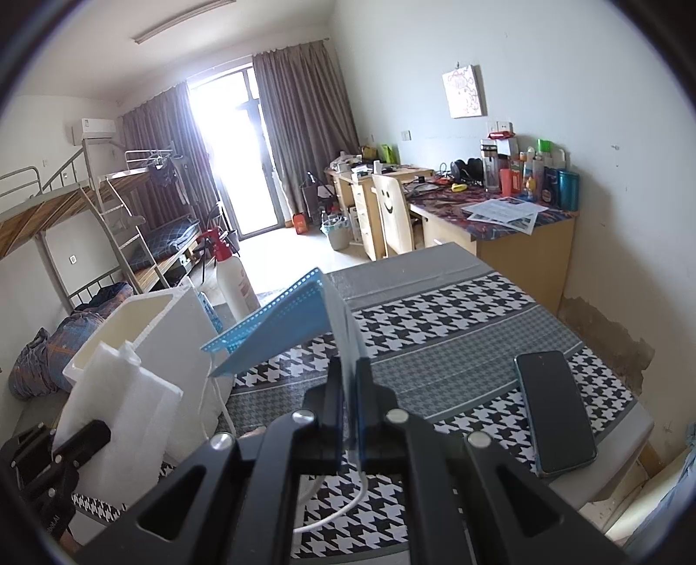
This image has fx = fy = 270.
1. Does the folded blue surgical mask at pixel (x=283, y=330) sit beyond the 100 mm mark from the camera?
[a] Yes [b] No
[a]
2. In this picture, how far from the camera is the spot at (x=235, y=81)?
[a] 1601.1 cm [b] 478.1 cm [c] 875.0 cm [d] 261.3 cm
[d]
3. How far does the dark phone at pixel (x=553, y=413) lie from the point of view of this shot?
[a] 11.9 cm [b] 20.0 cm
[b]
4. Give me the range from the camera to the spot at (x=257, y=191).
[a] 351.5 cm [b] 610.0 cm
[a]
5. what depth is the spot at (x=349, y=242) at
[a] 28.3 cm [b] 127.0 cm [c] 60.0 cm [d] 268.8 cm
[d]
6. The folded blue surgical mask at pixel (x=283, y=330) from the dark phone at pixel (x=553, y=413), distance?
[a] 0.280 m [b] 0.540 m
[a]
